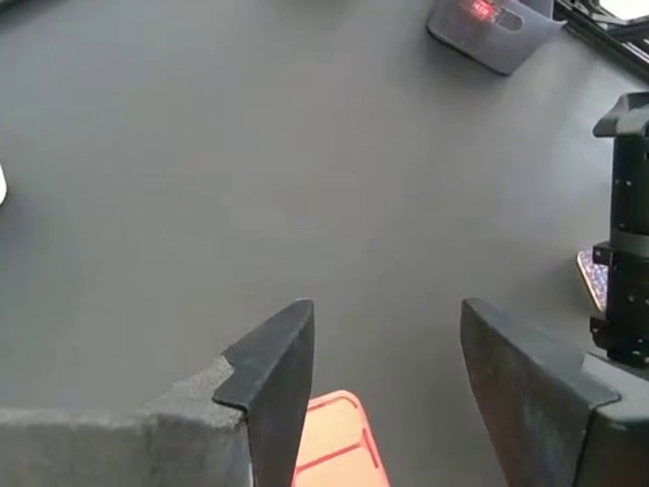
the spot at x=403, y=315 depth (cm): 34
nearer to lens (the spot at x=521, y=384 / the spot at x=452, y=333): spot at x=521, y=384
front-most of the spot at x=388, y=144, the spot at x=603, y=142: spot at x=388, y=144
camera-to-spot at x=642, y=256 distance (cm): 21
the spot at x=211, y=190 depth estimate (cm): 34
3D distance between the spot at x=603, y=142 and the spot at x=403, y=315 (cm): 38
